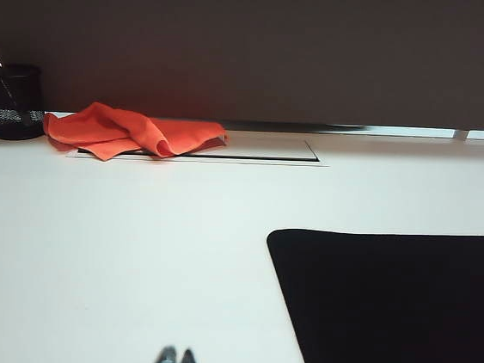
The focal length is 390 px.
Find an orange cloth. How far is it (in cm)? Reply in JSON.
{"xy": [131, 131], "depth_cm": 61.6}
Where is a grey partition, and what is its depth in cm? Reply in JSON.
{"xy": [234, 60], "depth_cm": 64.9}
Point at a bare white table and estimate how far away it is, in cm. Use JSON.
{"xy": [106, 258], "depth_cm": 37.2}
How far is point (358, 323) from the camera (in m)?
0.315
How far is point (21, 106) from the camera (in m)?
0.599
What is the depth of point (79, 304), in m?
0.318
